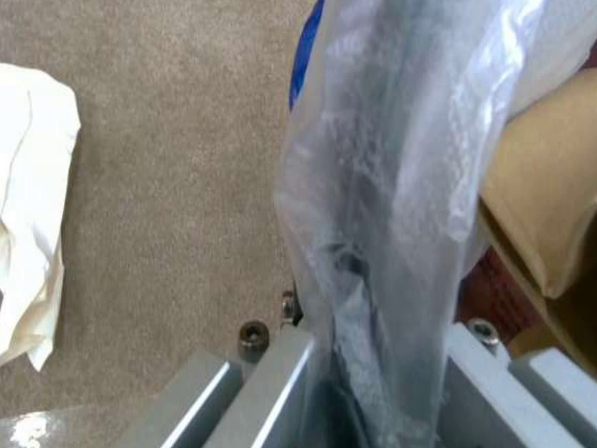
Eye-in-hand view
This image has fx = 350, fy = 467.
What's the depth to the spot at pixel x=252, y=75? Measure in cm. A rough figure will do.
Roughly 43 centimeters.
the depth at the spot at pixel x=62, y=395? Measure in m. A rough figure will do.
Roughly 0.33 meters.
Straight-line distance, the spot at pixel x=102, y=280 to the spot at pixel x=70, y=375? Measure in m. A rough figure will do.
Roughly 0.07 meters.
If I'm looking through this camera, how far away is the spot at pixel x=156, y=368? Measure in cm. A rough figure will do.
Roughly 35 centimeters.
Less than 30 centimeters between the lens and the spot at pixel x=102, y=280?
Nope.
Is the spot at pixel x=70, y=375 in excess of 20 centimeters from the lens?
Yep.
